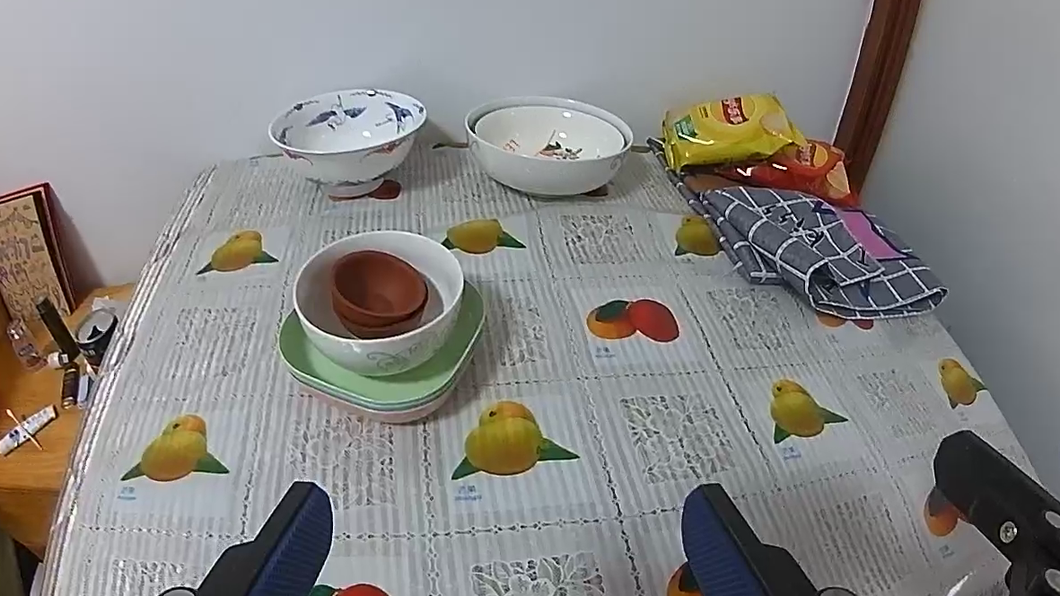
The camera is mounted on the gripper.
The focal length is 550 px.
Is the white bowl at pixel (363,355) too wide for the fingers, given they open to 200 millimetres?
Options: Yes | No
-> No
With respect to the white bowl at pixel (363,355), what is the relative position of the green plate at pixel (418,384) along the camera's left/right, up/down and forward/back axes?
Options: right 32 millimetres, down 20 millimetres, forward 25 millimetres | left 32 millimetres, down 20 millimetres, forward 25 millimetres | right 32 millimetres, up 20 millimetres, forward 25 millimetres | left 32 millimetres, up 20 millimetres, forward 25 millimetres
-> right 32 millimetres, down 20 millimetres, forward 25 millimetres
